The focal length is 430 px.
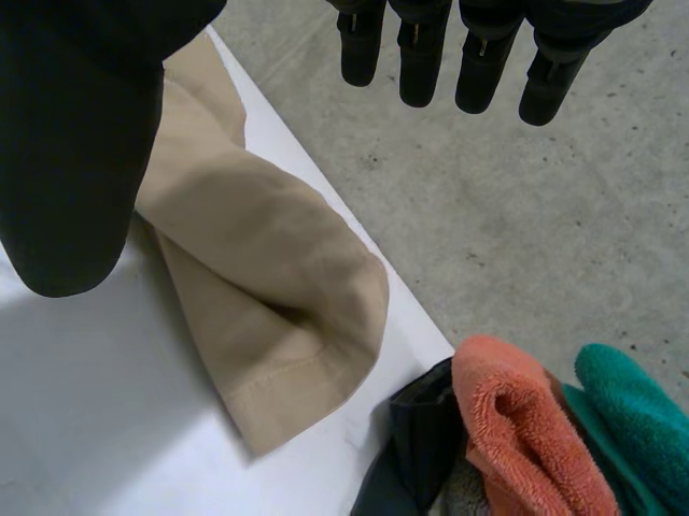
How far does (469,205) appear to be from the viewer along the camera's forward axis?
612mm

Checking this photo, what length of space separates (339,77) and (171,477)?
579 mm

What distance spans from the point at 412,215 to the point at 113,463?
1.750 ft

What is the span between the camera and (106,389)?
0.175m

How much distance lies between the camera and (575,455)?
210 millimetres

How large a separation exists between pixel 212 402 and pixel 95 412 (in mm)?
60

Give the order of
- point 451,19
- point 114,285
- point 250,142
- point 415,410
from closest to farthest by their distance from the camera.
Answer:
point 114,285
point 415,410
point 250,142
point 451,19

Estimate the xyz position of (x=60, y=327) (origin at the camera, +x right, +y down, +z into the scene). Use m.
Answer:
(-0.117, 0.030, 0.175)

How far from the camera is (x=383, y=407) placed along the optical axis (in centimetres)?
35.1

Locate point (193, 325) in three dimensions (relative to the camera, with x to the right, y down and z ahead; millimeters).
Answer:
(-76, 37, 219)

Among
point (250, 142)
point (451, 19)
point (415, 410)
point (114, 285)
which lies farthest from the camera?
point (451, 19)

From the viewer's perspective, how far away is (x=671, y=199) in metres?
0.541

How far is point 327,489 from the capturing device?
24.3 centimetres

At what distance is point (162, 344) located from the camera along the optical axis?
0.693 feet

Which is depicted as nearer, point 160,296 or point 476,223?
point 160,296

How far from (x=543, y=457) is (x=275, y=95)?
0.606m

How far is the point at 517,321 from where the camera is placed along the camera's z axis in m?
0.624

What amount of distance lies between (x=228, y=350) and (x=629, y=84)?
58.8 centimetres

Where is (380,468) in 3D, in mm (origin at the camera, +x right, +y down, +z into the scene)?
(26, 143, 282)

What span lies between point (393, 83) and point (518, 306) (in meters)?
0.373

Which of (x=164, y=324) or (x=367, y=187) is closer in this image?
(x=164, y=324)

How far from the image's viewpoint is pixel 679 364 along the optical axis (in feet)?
1.886

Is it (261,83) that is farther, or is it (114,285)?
(261,83)
